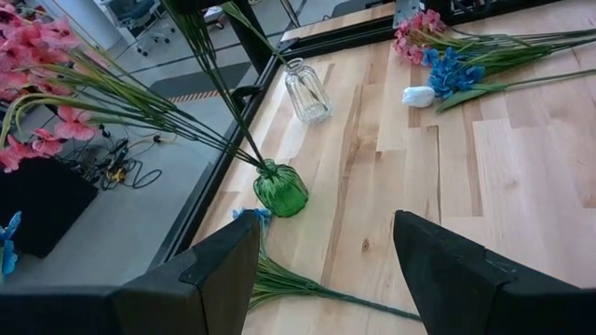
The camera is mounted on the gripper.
**Which way, left or right in the camera's view, would the green vase move if kicked on the side turned toward the white bud? Answer in JSON.**
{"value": "left"}

**In a NumPy image array indexed as img[row, col] with row 0 at the top, is the row index of the green vase smaller than that of the white bud? Answer in JSON.**
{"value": "no"}

**If the robot grabbed the green vase when it meant to grab the white bud, did it err to the right or left? Answer in JSON.**
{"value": "left"}

